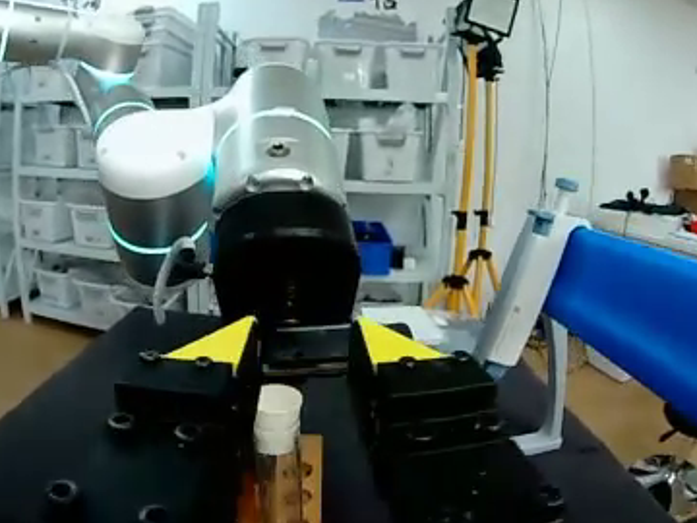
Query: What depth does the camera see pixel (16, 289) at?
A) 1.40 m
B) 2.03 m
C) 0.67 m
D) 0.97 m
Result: B)
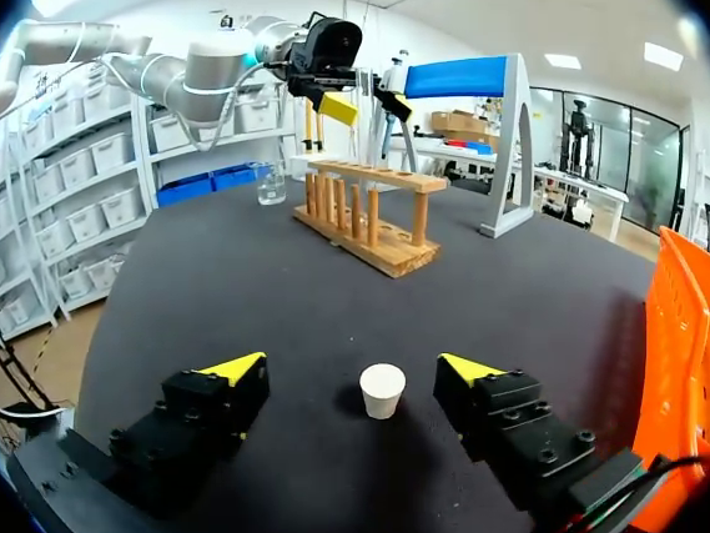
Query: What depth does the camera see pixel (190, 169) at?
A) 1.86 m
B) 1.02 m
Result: A)
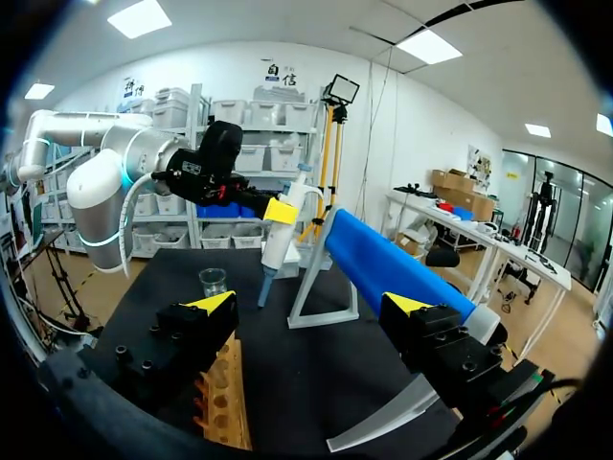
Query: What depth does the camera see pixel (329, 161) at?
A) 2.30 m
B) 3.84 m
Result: A)
